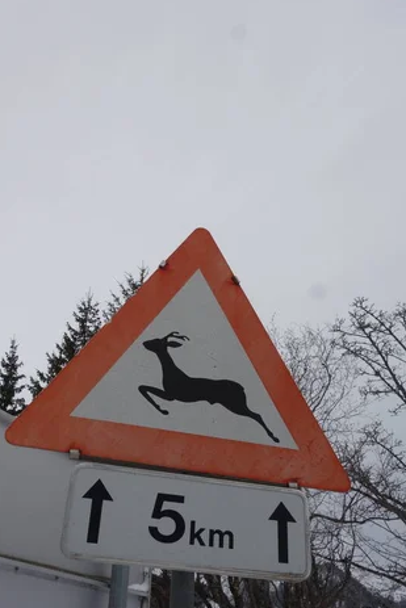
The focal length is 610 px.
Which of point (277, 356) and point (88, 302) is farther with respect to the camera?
point (88, 302)

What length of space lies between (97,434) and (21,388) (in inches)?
1073

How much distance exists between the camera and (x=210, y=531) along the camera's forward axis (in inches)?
57.7

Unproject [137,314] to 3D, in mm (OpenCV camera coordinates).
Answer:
(-198, 33, 1821)

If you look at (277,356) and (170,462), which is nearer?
(170,462)

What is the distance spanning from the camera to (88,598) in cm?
219

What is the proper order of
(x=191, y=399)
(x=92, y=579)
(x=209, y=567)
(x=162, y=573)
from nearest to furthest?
(x=209, y=567), (x=191, y=399), (x=92, y=579), (x=162, y=573)

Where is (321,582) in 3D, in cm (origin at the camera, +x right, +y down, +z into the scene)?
(290, 683, 1460)

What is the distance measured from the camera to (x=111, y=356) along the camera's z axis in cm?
172

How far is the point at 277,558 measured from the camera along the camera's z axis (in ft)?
4.87

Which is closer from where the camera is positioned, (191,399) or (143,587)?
(191,399)

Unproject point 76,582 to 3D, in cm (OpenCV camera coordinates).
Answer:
(-46, 101, 214)

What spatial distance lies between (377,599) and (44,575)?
15533 mm

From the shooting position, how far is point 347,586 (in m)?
14.9

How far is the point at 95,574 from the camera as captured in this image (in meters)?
2.28

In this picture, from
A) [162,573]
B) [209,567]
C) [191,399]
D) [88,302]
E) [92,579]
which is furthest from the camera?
[88,302]

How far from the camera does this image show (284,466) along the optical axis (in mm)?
1673

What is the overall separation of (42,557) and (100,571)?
1.26ft

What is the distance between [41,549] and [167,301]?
962mm

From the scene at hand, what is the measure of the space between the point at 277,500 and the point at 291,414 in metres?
0.30

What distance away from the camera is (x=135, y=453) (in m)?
1.58

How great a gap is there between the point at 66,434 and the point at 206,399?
1.32 feet

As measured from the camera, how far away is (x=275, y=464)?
5.48ft
